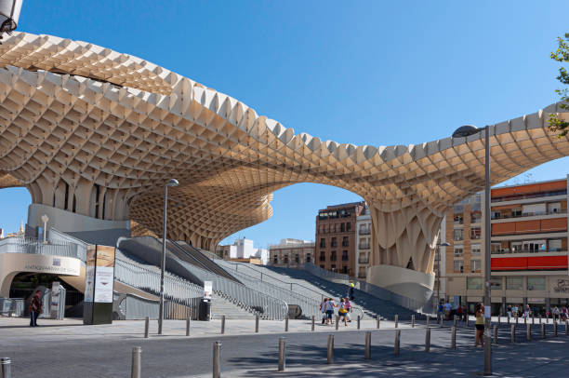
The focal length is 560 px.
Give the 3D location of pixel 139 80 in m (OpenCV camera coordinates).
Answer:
(-11.91, -8.92, 46.31)

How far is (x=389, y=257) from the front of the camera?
55.5m

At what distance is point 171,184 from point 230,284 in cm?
1212

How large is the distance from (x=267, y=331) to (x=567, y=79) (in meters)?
16.0

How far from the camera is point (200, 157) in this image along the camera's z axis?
4791cm

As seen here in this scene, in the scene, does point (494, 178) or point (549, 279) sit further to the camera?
point (549, 279)

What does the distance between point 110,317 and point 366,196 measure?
1380 inches

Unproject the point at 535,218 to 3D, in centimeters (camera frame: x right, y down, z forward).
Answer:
(3236, 378, 7262)

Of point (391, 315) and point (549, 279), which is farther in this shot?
point (549, 279)

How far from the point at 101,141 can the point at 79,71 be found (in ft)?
19.5

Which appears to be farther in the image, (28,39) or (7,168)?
(7,168)

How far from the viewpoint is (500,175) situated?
47562mm

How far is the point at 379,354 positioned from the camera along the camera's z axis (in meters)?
18.0

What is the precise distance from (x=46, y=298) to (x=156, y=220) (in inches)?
1873

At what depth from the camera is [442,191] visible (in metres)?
51.5

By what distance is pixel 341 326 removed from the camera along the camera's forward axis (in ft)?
106

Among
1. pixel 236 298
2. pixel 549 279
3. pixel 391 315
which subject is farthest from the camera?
pixel 549 279

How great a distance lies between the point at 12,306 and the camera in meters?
31.2

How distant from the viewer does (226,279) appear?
1473 inches

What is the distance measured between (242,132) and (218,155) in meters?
5.04

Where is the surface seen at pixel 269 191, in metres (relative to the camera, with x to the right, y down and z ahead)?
(-1.89, 0.29, 69.31)

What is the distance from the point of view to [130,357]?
14914mm

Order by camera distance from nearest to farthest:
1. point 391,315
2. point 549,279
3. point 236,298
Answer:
point 236,298
point 391,315
point 549,279
